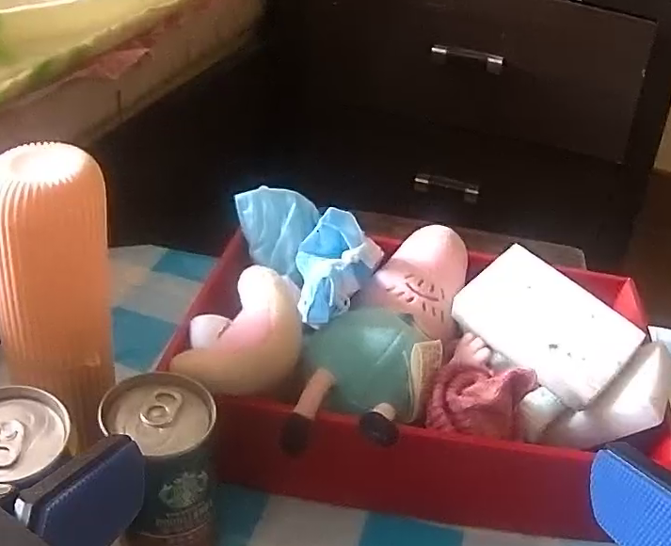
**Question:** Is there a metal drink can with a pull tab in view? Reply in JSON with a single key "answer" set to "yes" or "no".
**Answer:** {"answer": "yes"}

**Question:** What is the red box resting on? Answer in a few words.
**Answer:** A blue and white checked cloth.

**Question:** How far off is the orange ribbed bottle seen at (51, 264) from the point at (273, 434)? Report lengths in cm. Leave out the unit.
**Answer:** 13.8

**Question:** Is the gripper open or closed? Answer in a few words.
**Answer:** It is open.

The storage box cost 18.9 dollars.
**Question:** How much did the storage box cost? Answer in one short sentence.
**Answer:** The storage box cost 18.9 dollars.

